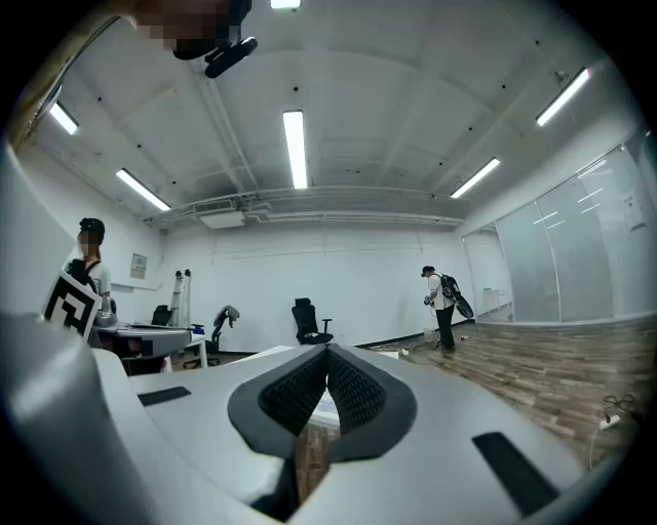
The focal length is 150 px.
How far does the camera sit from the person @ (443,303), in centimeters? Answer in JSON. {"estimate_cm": 227.6}
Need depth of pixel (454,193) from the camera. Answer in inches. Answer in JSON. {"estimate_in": 97.2}
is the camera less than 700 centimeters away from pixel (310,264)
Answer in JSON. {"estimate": true}
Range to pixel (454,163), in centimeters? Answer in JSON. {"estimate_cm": 239.0}
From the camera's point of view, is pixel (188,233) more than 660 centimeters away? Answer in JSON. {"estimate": false}
